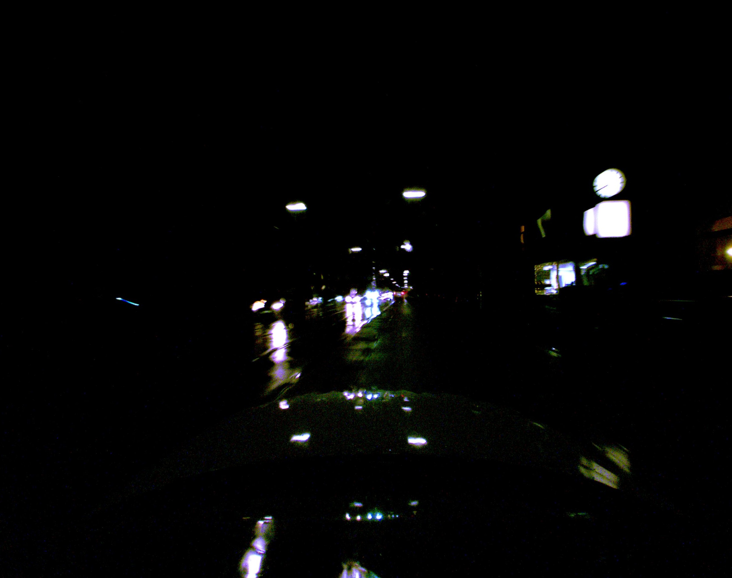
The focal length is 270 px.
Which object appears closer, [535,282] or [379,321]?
[379,321]

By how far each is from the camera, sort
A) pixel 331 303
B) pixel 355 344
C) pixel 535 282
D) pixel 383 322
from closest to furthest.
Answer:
pixel 355 344 < pixel 383 322 < pixel 535 282 < pixel 331 303

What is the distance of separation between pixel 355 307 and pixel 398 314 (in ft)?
65.6

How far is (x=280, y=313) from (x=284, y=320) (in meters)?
0.46

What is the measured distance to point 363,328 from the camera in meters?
11.4

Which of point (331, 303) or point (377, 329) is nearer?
point (377, 329)

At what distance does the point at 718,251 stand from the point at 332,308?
3661cm

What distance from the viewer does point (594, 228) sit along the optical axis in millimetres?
8720

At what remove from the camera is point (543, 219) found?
21.7m

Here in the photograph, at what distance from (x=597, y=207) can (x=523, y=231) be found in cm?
1883

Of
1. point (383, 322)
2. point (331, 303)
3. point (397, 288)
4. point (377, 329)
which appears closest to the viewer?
point (377, 329)

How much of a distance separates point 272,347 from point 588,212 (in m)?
10.7

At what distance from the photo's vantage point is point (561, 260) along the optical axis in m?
18.8

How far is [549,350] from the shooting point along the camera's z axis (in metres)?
7.35

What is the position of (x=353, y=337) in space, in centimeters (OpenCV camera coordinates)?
(-59, 164, 910)

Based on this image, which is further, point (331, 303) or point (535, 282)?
point (331, 303)

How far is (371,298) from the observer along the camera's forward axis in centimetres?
5569

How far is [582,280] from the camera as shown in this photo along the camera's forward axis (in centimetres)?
1670

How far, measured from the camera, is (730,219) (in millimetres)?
8916

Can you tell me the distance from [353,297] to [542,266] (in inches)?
907

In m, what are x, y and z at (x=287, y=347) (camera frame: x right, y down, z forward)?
(-2.28, 1.63, 7.47)

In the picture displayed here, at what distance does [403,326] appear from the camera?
12.3 metres

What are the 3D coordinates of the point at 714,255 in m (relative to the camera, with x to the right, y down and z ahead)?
(13.47, -1.24, 10.74)
